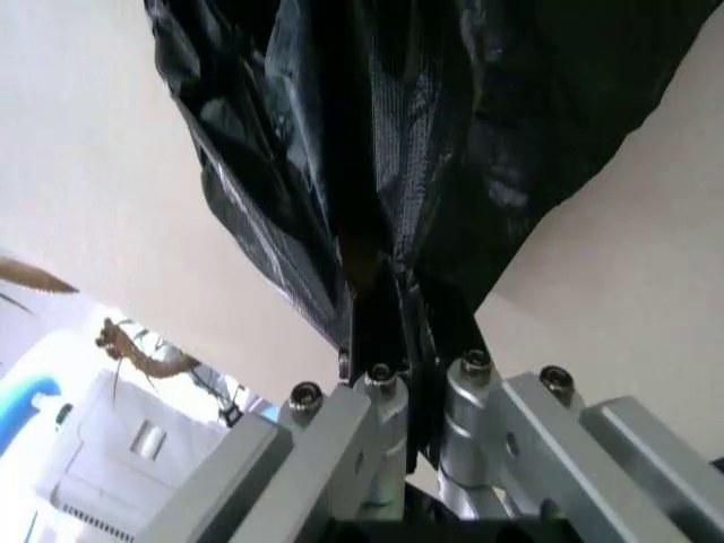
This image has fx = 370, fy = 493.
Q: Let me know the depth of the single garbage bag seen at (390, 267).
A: 12.2 cm
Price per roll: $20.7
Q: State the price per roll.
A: $20.7 per roll
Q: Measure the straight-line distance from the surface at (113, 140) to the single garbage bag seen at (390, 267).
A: 42.4 cm
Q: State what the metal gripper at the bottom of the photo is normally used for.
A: It is normally used for grasping and holding objects.
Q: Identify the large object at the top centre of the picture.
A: It is a black plastic bag.
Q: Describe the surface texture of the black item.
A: It is shiny and wrinkled, with folds and some finely ribbed patches.
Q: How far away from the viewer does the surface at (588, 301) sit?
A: 36.2 cm
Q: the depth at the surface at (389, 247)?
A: 12.1 cm
